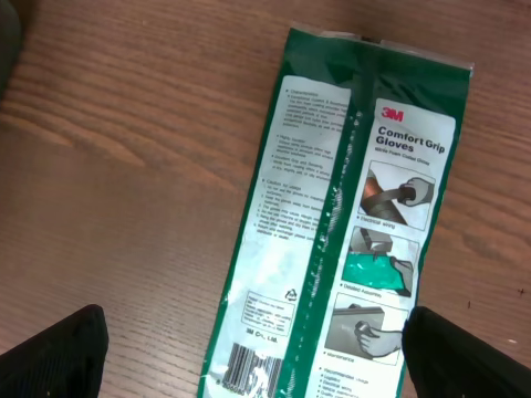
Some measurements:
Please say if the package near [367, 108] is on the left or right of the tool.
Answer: right
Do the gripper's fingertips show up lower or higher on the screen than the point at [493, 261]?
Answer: lower
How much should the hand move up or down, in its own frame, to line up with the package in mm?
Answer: 18 up
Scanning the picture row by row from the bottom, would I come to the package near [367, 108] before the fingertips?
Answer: no
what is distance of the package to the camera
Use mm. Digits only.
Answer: 256
